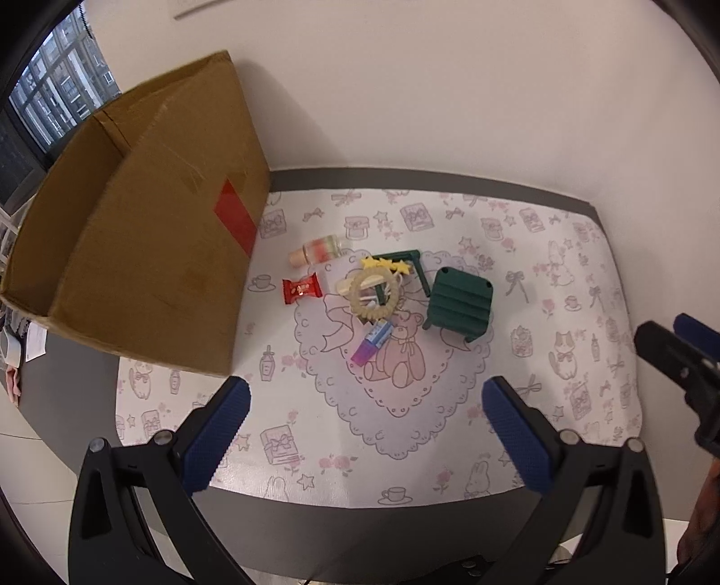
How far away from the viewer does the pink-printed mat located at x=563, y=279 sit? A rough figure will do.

28 cm.

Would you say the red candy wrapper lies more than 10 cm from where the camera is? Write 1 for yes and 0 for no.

1

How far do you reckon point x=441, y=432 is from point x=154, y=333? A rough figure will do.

27 cm.

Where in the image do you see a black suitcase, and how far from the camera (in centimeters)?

Not in this picture.

